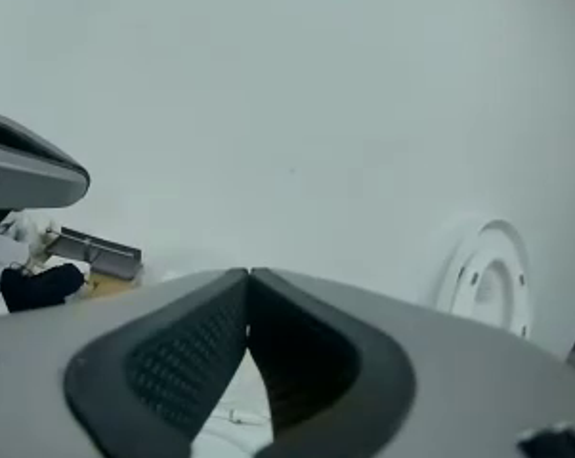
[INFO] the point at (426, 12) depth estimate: 71 centimetres.
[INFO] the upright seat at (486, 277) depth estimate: 92 centimetres.
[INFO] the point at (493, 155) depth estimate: 90 centimetres.
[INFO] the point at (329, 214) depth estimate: 88 centimetres.
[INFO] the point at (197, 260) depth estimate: 88 centimetres.
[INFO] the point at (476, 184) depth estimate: 92 centimetres.
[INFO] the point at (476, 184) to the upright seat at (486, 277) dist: 31 centimetres.
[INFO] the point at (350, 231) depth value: 91 centimetres.
